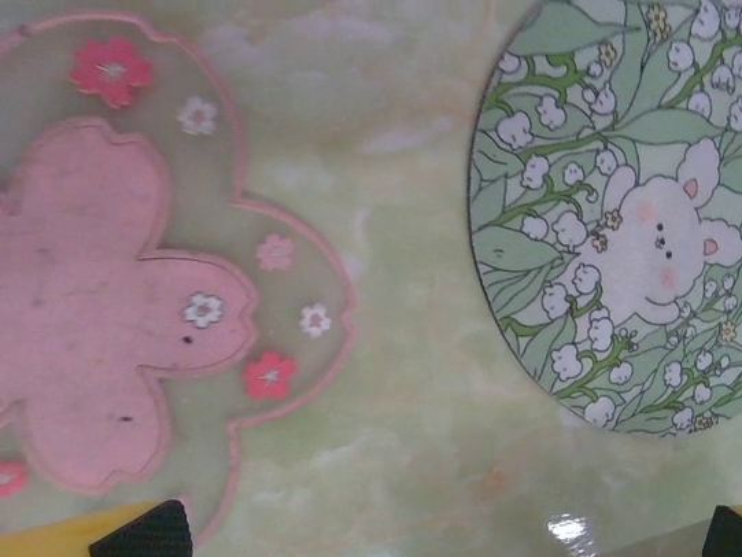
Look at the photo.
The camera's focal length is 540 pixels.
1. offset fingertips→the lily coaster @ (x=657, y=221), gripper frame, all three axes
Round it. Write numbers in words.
eight centimetres right, then one centimetre up, then thirteen centimetres forward
